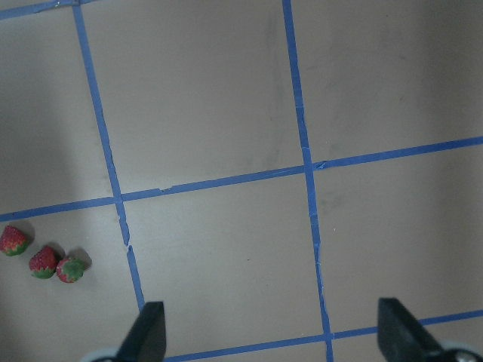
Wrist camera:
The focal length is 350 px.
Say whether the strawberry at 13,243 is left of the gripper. Yes.
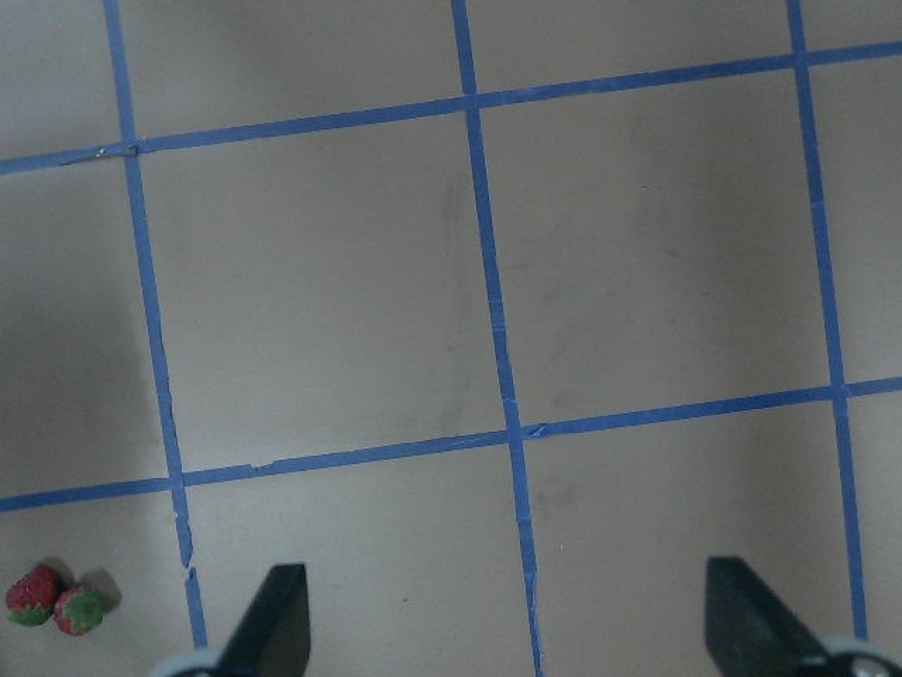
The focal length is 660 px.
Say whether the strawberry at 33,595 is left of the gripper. Yes.
